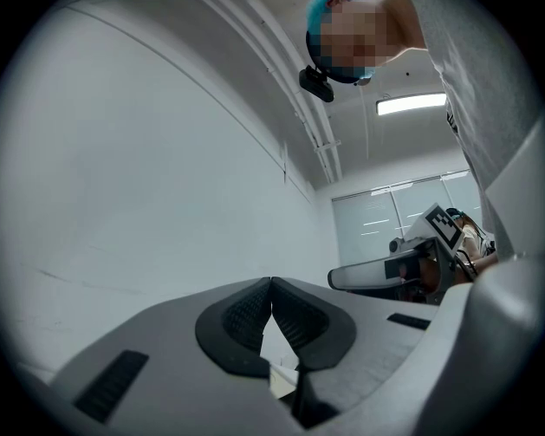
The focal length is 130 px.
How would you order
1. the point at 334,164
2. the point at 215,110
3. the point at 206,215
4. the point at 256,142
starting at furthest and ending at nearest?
1. the point at 334,164
2. the point at 256,142
3. the point at 215,110
4. the point at 206,215

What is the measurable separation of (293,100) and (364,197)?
176.4cm

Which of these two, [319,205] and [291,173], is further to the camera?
[319,205]

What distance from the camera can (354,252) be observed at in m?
1.73

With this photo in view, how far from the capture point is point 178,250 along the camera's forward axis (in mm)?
394

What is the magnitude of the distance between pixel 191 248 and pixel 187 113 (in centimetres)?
63.2

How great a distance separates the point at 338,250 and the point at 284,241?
1.27m

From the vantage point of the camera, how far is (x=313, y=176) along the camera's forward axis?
2.47 meters

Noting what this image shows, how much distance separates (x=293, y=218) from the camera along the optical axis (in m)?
1.27

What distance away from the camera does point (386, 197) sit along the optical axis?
5.546 ft

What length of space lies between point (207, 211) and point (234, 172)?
11.72 inches

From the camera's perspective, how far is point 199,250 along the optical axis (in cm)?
46.4

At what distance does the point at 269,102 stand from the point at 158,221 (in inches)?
78.45

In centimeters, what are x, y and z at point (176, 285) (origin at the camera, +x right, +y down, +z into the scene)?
(-32.5, 23.3, 35.6)

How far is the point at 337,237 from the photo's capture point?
1943mm

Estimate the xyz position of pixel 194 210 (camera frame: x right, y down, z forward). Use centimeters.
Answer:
(-31.1, -3.0, 47.4)

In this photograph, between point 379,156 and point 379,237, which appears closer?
point 379,237

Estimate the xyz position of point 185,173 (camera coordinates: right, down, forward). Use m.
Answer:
(-0.350, -0.179, 0.455)

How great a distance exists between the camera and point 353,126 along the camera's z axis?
1814mm

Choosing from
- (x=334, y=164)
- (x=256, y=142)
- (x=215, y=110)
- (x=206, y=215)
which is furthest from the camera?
(x=334, y=164)

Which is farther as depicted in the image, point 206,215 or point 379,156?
point 379,156

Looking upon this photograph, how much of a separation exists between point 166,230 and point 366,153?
2964 millimetres

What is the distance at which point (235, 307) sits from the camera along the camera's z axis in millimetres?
67
